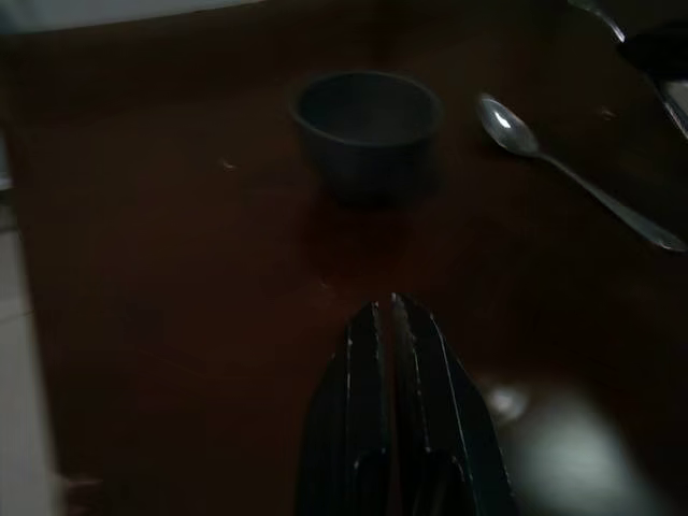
Question: What's the z-distance of the point at column 46, row 314 from the camera?
Answer: 26.1 cm

Question: For the point at column 459, row 273 and the point at column 343, row 433, how much farther from the camera is the first?
Answer: 22.5 cm

Question: Depth comparison between the point at column 528, row 115 and the point at column 348, row 256: which is farther?
Answer: the point at column 528, row 115

Question: Check: the point at column 441, row 482 nearer than 3.4 cm to camera? True or false?
Answer: false

Question: How far from the camera would you say the point at column 339, row 444 is?
Answer: 6.8 cm

Question: Now find how far the point at column 343, row 433 is from the point at column 441, row 482.
Answer: 1.6 cm

Question: I want to know how far the point at column 528, row 115 is from the point at column 339, row 444.
Answer: 43.6 cm

Question: What's the distance between the point at column 46, row 314 and the point at column 348, row 256?
Answer: 18.9 cm

